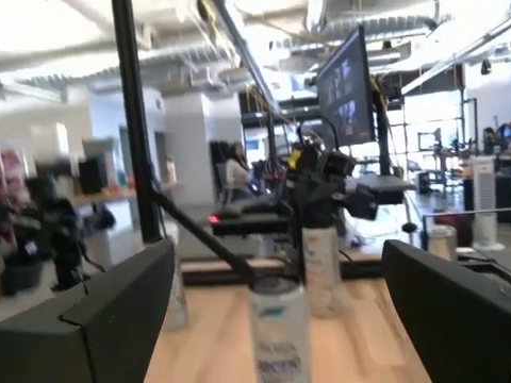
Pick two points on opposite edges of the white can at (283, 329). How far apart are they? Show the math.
Real size ≈ 5.4 cm
Edge pixels: (252, 332), (307, 328)
Size in pixels = √((307 - 252)² + (332 - 328)²) = 55 px
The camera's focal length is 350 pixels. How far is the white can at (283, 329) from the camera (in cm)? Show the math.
Depth = focal length · real size / size in pixels = 350 · 5.4 / 55 = 34.4 cm
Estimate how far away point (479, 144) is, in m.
4.67
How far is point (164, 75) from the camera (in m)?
5.23
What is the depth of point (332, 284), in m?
0.58
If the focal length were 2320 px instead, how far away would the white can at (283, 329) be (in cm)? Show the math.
Depth = focal length · real size / size in pixels = 2320 · 5.4 / 55 = 227.8 cm
